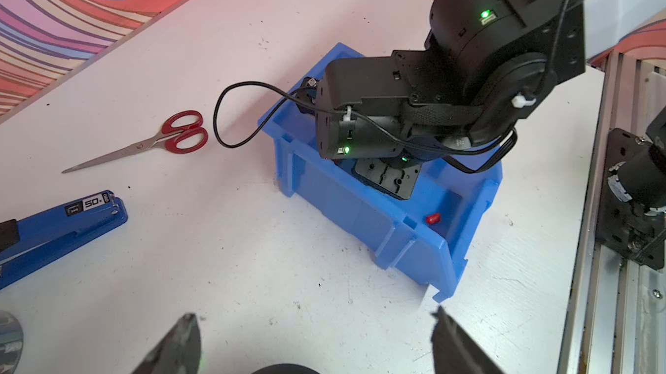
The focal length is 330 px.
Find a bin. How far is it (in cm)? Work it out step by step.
Pixel: (350, 207)
Edge pixels: (274, 152), (474, 235)
Size in pixels = √((474 - 274)² + (235 - 152)²) = 217 px
Physical size ≈ 22.3 cm
Distance = focal length × physical size / size in pixels = 330 × 22.3 / 217 = 33.9 cm
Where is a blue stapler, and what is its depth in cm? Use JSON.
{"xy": [28, 238], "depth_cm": 32.4}
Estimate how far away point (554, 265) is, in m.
0.39
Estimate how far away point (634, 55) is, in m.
0.61
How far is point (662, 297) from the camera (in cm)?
37.1
